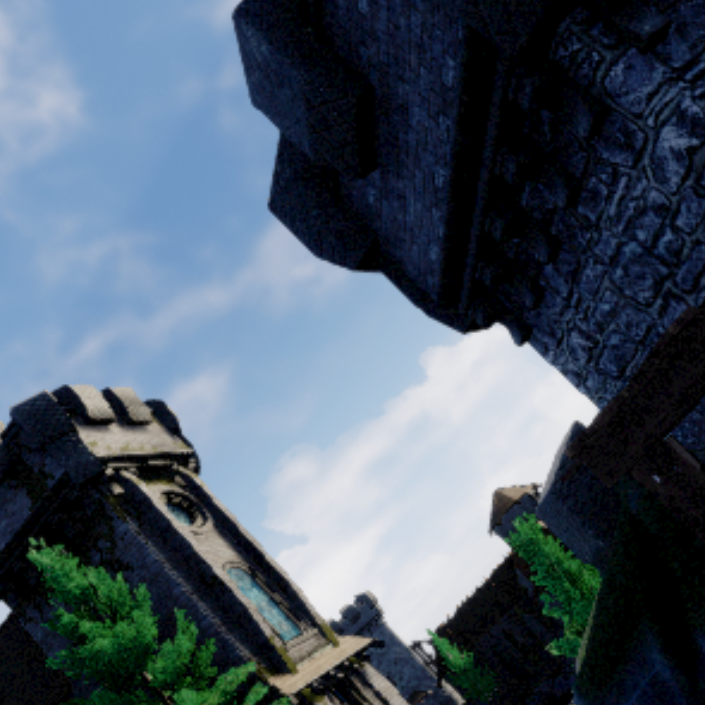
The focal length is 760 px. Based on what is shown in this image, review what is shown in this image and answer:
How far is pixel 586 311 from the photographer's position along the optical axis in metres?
8.89

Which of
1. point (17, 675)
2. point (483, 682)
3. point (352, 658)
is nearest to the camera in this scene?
point (352, 658)

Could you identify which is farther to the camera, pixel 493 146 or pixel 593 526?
pixel 593 526

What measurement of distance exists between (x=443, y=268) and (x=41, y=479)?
77.8 feet

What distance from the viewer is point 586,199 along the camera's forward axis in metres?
7.66

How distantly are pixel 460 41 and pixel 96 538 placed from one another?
26.1 m

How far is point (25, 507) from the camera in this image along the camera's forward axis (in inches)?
1175

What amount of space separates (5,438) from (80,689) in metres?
9.51

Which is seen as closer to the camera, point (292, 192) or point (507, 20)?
point (507, 20)

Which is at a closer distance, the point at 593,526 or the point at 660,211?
the point at 660,211

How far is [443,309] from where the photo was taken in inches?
430

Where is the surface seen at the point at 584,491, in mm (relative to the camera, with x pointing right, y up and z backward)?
(3587, -2151, -11230)

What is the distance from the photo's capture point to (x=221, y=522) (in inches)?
1274

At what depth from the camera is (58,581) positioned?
22516 millimetres

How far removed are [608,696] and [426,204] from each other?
591 centimetres

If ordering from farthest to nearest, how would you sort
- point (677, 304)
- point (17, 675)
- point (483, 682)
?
point (483, 682)
point (17, 675)
point (677, 304)

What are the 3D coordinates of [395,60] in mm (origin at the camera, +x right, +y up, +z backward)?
(504, 2922, -8105)

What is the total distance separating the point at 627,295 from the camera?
8.03 m

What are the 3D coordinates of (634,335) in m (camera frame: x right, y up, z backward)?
(3.24, 0.19, -8.38)

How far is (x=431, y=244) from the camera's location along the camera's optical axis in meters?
10.0

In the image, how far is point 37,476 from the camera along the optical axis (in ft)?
97.5

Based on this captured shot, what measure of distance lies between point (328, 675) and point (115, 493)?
400 inches

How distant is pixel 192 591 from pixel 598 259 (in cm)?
2329
